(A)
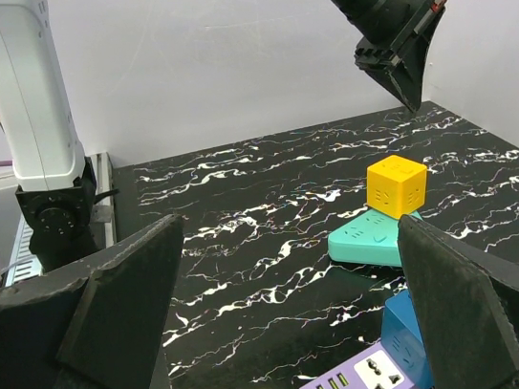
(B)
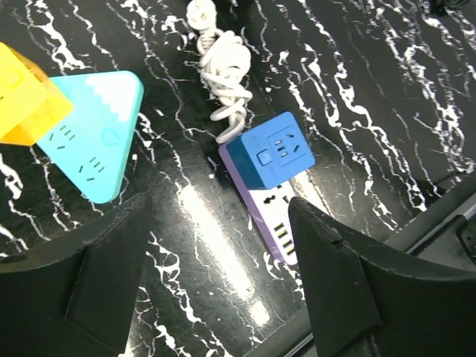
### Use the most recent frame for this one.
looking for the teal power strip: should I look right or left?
Left

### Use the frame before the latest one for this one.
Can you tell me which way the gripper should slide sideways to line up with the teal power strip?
Right

